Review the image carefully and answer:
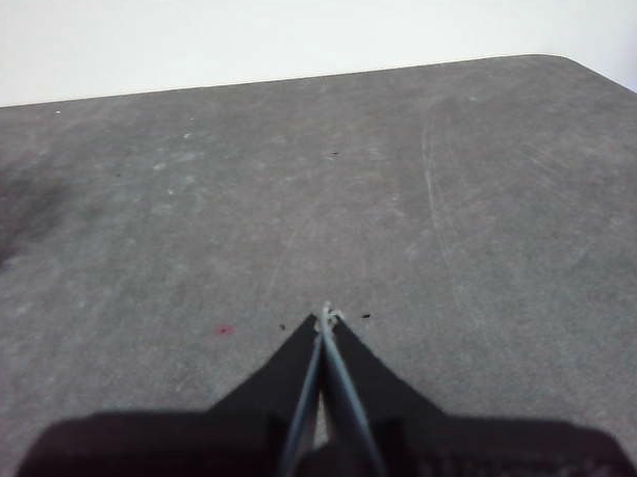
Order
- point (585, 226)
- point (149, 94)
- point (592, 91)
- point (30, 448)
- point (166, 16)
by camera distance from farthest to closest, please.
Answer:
point (149, 94)
point (166, 16)
point (592, 91)
point (585, 226)
point (30, 448)

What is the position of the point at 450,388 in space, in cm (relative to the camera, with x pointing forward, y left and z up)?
(24.4, -6.8, -7.8)

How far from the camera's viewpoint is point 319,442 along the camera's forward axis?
22.1cm

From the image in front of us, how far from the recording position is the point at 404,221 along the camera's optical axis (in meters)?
0.373

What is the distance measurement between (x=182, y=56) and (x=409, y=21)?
337 mm

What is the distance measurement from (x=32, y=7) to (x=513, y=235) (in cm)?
68.7

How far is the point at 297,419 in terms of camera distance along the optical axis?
84 mm

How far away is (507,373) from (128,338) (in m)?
0.221

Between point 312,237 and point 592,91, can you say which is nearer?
point 312,237

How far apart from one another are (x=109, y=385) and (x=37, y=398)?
38 mm

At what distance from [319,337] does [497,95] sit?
56.5cm

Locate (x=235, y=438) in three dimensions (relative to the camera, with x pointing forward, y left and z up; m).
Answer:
(0.055, 0.009, -0.023)

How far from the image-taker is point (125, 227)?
0.400 meters

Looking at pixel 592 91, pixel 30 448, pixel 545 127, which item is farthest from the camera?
pixel 592 91

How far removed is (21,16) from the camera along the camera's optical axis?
2.125 ft

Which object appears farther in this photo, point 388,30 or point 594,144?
point 388,30

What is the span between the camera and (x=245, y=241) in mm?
368

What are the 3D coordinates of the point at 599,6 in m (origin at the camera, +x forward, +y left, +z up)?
(0.681, -0.414, 0.343)

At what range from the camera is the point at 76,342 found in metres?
0.293

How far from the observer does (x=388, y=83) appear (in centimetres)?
66.3

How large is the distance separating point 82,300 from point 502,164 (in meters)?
0.368

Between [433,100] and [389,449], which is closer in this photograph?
[389,449]

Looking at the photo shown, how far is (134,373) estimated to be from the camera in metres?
0.269
